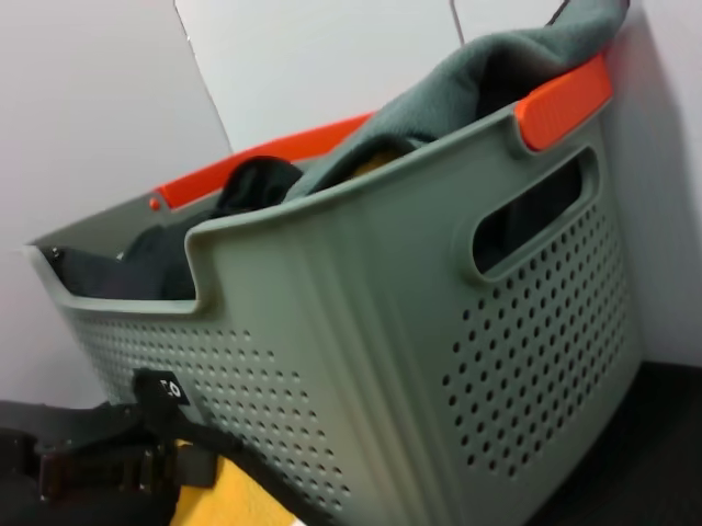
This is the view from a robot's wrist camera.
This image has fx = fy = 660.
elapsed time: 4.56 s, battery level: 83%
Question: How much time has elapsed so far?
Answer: 4.56 seconds

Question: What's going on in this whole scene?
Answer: A grey-green plastic basket with small round holes and orange trim stands on a dark surface in front of pale walls. Dark and grey cloth fills it, with some of the grey cloth draped over the rim. At the lower left there is a black gripper-like device near something yellow.

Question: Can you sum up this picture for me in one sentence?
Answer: A grey-green plastic basket with orange trim, filled with dark and grey fabric, sits against a pale wall.

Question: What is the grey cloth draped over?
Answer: The grey cloth is draped over the rim of the basket.

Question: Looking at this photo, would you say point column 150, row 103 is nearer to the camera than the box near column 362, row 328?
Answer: nope

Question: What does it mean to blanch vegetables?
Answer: Boil them briefly, then chill in ice water.

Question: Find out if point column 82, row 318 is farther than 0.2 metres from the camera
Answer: yep

